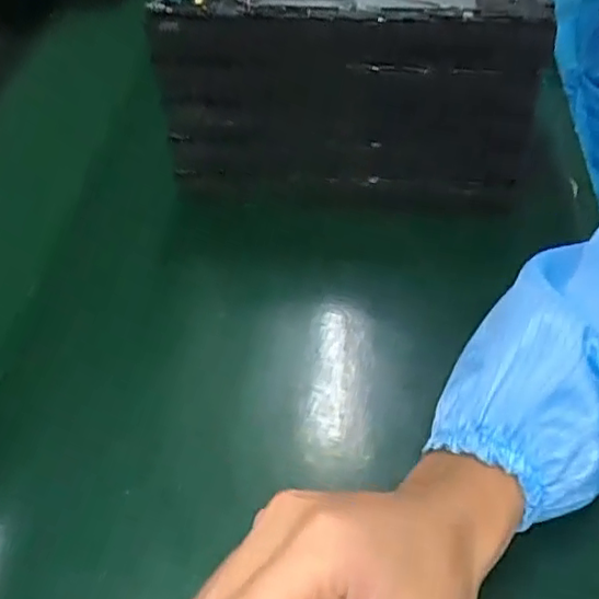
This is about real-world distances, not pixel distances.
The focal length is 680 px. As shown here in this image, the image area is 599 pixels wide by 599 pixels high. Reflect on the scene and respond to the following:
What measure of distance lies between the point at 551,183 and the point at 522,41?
0.116m

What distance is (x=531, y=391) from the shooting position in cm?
29.4

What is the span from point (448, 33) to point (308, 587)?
30.3 cm

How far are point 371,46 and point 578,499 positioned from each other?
26.9cm

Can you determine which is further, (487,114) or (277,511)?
(487,114)

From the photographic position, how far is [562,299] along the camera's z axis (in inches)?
12.49

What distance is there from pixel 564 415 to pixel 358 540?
0.112 metres

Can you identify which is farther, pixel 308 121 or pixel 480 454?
pixel 308 121

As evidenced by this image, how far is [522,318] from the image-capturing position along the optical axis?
0.324m

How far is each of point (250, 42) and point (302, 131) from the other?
0.226 feet

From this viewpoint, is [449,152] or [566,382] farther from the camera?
[449,152]

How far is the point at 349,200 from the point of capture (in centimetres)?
48.5

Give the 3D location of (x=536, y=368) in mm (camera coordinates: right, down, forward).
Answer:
(105, 31, 299)

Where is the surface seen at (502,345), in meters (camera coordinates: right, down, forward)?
(0.099, 0.022, 0.327)

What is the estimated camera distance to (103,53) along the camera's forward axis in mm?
731

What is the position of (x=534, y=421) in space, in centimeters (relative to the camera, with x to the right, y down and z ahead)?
(10.1, 5.2, 29.0)

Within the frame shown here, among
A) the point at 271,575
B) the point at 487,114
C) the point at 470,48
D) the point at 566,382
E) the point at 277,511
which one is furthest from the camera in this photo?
the point at 487,114

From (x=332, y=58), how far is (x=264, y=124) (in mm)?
70

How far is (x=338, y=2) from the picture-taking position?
40.6 centimetres

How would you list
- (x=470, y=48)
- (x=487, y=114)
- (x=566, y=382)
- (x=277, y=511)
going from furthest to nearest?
(x=487, y=114)
(x=470, y=48)
(x=566, y=382)
(x=277, y=511)

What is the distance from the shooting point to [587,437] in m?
0.283

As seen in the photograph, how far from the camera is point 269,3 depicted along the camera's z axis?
0.407 metres

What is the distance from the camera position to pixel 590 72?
2.528 feet
